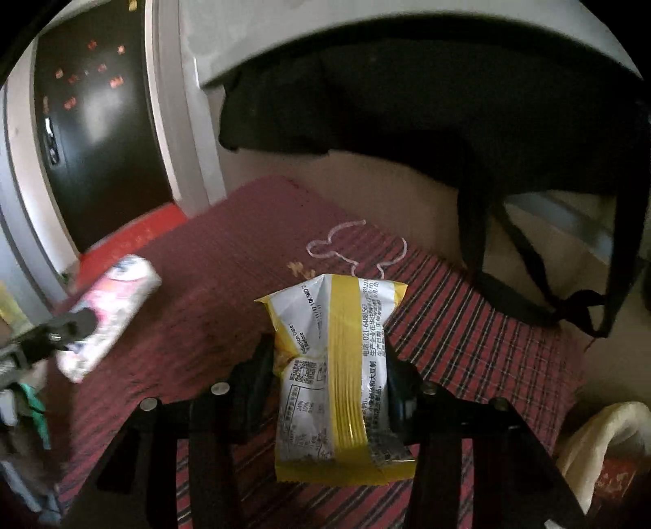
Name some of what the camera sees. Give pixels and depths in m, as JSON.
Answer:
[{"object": "black bag", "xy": [448, 118], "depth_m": 0.168}, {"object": "yellow-and-white snack wrapper", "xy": [338, 366], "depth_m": 0.086}]

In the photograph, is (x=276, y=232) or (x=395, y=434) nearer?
(x=395, y=434)

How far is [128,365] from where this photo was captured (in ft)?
0.604

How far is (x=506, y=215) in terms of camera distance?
7.66 inches

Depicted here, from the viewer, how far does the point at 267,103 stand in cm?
33.5

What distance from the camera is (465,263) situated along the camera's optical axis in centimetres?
23.8

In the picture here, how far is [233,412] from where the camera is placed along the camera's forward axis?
6.8 centimetres

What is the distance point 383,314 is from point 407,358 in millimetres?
110

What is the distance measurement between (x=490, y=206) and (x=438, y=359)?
6.10 inches

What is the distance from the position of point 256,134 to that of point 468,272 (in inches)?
15.70

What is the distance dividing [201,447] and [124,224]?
2.333 meters

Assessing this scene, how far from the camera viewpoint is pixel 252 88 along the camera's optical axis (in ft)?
1.115

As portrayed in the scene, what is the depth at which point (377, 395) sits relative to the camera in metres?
0.082

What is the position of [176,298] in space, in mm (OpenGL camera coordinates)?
(-171, -26, -253)

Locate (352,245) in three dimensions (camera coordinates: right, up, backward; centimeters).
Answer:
(3.5, 3.8, -31.0)

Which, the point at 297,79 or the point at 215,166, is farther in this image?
the point at 215,166

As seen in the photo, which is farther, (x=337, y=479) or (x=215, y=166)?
(x=215, y=166)

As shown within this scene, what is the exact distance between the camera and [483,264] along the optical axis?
23.6cm
